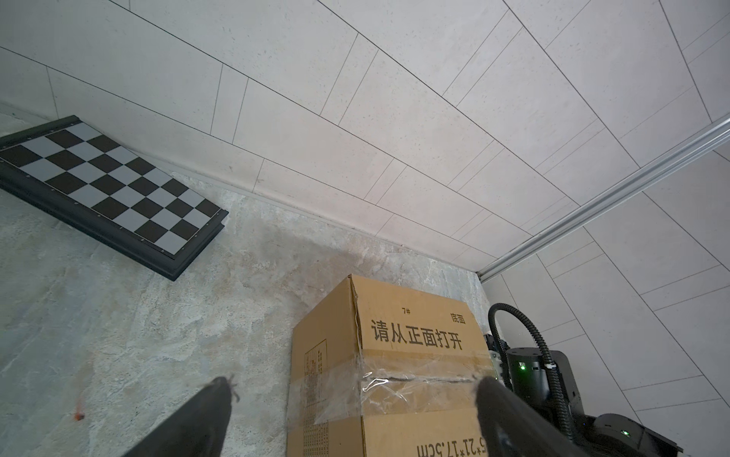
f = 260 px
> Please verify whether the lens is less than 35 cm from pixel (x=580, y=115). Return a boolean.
False
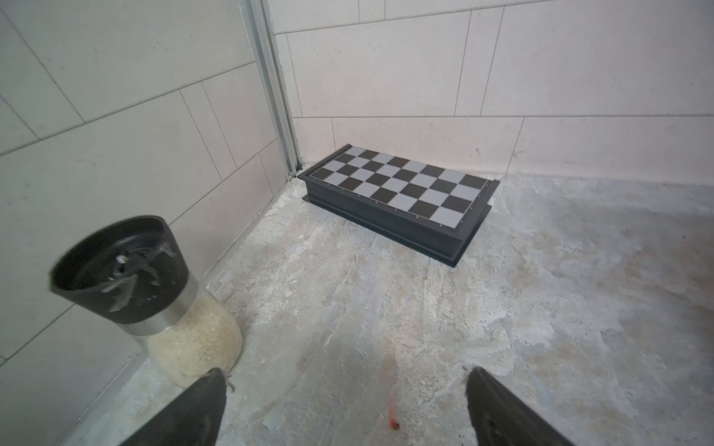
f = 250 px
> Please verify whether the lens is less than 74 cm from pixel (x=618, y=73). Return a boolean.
True
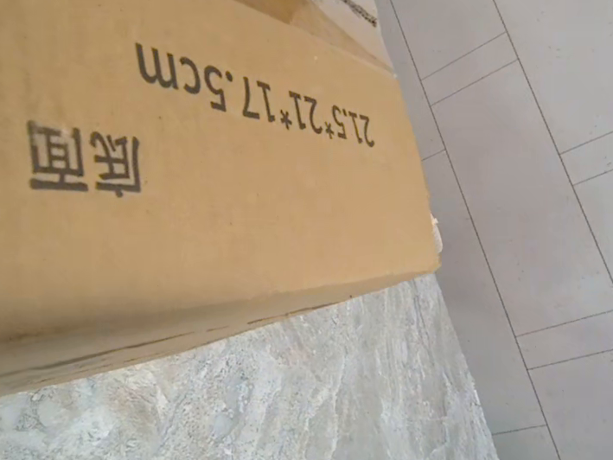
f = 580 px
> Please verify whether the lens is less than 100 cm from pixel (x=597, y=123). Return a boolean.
True
